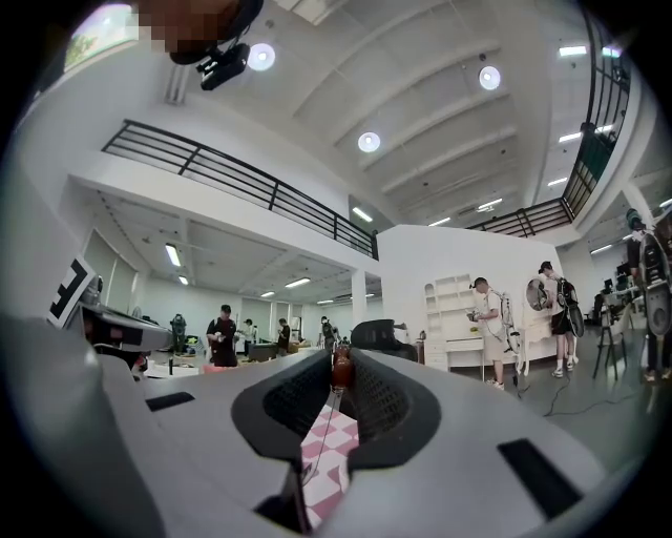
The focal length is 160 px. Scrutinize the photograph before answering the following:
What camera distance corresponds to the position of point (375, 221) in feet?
22.783

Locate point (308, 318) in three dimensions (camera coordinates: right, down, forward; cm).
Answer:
(-165.6, 249.6, 790.3)

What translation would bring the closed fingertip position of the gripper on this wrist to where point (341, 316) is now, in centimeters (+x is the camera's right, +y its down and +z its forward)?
(8.3, 246.8, 833.3)

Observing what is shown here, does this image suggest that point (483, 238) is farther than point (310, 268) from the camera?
No

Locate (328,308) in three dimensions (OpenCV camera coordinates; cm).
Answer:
(-67.1, 208.5, 856.6)

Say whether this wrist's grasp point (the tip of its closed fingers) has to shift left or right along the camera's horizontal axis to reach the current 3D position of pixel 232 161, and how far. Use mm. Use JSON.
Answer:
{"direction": "left", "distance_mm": 1915}

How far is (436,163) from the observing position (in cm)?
470.4

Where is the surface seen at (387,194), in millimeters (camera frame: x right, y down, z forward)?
(2100, -3336, 6490)

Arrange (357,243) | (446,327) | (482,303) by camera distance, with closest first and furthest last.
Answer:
(482,303) < (446,327) < (357,243)

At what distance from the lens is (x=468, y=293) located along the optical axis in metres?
2.708

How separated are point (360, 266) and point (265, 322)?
5625 mm

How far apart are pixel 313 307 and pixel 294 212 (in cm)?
613.9

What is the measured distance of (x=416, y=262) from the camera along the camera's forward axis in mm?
3730

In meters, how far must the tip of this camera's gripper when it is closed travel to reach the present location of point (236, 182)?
3.245

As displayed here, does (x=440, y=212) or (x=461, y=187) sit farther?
(x=440, y=212)

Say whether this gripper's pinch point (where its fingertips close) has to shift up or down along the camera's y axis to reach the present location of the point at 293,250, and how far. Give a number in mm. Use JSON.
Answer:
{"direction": "up", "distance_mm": 412}

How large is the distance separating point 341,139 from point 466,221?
24.202 feet

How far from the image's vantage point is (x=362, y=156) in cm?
487.7

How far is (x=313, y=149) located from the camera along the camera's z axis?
3.764 m

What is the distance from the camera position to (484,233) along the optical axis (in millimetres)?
2707

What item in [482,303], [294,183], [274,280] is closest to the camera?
[482,303]

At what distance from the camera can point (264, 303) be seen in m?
7.019

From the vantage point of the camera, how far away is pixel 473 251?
2834 mm

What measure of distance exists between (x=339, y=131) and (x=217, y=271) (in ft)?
18.642

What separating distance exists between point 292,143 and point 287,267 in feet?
10.636

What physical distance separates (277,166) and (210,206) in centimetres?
195.5

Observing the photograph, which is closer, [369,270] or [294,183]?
[294,183]
